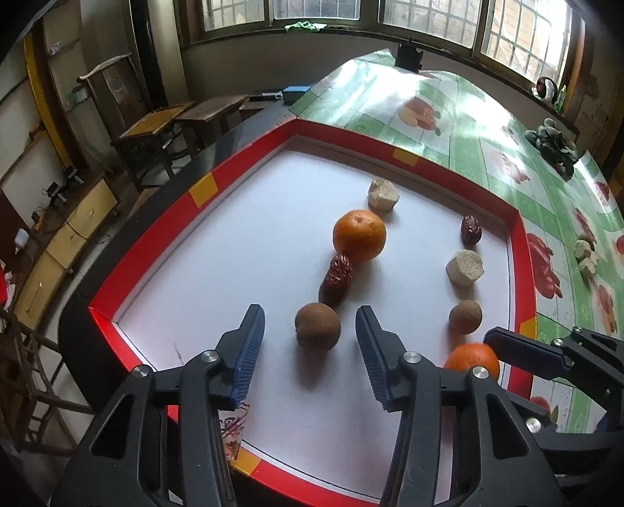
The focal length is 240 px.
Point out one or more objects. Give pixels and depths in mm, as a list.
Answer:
- tray [155,249]: 146 mm

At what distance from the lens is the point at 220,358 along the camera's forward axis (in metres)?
0.075

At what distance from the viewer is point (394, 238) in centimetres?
17.4

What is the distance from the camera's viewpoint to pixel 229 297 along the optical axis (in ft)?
0.469

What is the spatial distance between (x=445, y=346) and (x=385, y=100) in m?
0.345

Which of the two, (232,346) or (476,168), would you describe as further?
(476,168)

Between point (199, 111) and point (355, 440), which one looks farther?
point (199, 111)

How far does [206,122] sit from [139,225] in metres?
1.057

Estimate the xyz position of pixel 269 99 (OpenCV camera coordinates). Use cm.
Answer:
(-21.5, -79.3, 104.0)

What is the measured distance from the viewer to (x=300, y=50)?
1.043 m

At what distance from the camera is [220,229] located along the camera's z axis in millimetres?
174

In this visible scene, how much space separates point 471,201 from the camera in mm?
203

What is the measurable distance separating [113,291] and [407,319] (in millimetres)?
193

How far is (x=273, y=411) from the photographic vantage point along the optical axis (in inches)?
4.15

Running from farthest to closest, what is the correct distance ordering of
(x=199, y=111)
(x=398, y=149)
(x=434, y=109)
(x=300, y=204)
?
(x=199, y=111), (x=434, y=109), (x=398, y=149), (x=300, y=204)

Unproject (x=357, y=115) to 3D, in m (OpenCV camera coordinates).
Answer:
(0.063, -0.189, 0.287)

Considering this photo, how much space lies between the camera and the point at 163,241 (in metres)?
0.151

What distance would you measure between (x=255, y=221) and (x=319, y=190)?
0.204 ft
